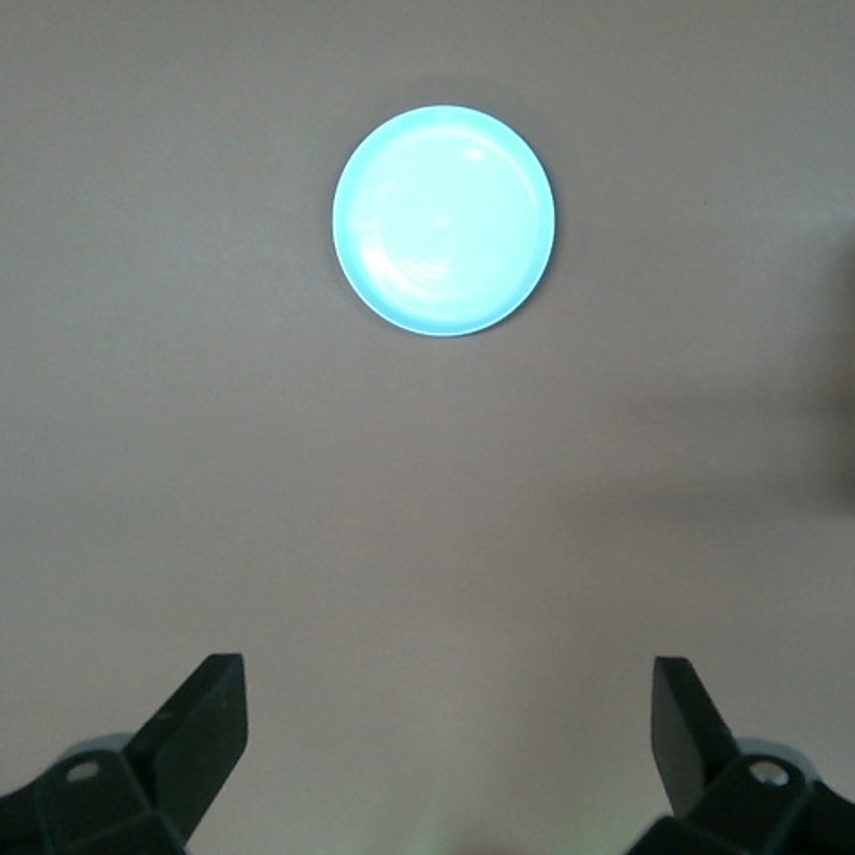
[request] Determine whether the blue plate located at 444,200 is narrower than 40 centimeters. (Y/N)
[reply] Y
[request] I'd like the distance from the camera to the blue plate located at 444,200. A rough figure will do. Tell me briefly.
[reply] The camera sees the blue plate located at 444,200 at a depth of 58 centimeters.
